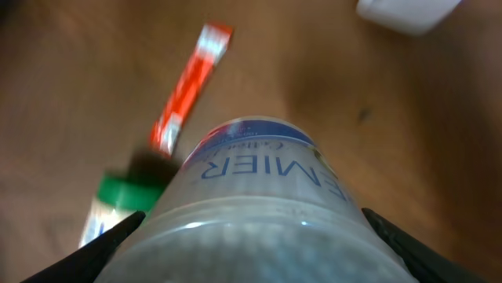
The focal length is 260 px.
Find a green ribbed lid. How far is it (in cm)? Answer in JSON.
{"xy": [129, 196], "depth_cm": 24.0}
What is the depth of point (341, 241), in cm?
5.3
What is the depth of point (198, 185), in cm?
7.0
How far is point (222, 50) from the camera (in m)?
0.298
